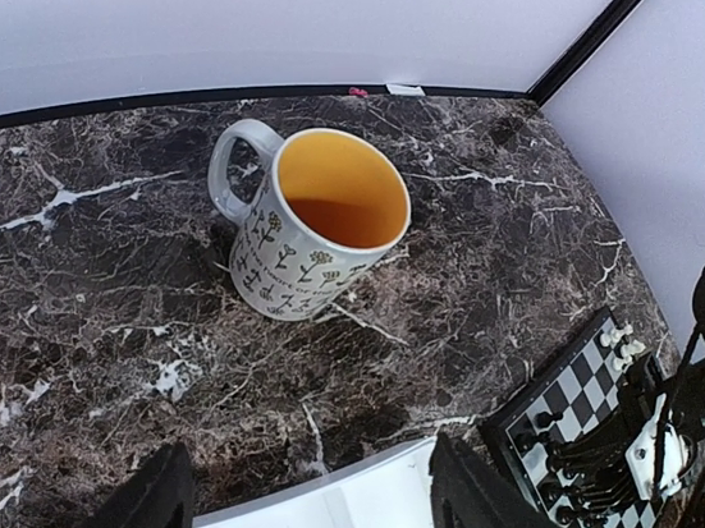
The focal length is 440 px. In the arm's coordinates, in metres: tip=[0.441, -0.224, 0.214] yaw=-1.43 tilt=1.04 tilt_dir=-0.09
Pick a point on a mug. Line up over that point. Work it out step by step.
Mug: at (329, 210)
Where the gripper would land: (198, 475)
Offset right in the picture ≈ 0.068 m
Offset up in the picture ≈ 0.181 m
Picture right, in the arm's axes = (cos(yaw), sin(yaw)) = (cos(-1.43), sin(-1.43)) = (0.140, -0.990)
Picture up, in the arm's axes = (-sin(yaw), cos(yaw)) = (0.990, 0.140)
Move = offset right · picture right + offset up · picture up = 0.068 · (0.140, -0.990) + 0.181 · (0.990, 0.140) = (0.189, -0.042) m
New position = tip + move = (0.441, -0.224) + (0.189, -0.042) = (0.630, -0.266) m
Distance to move = √(0.189² + (-0.042)²) = 0.194 m
Lined up already (within 0.02 m)? 0.194 ≥ 0.02, so no
